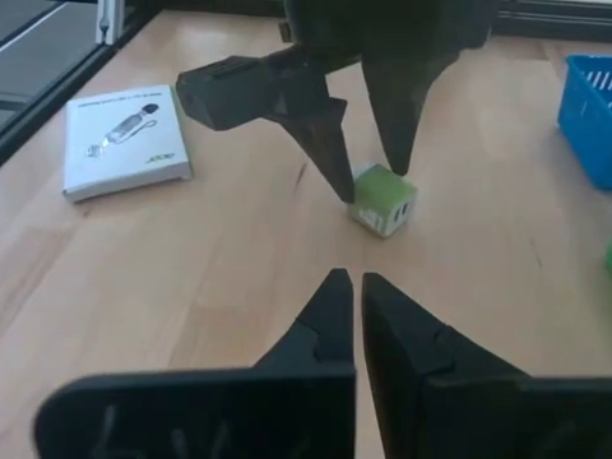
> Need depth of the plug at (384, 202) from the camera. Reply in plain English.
25.1 centimeters.
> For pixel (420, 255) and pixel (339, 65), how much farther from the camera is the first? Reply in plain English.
Looks like 5.4 centimeters.
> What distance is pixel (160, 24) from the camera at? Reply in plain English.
The depth is 50.3 centimeters.
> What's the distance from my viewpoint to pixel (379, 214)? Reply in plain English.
I'd say 25.6 centimeters.
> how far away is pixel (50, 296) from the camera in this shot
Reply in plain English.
24.5 centimeters, roughly.
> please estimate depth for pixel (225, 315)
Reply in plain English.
The depth is 23.4 centimeters.
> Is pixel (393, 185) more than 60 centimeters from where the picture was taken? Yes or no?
No.
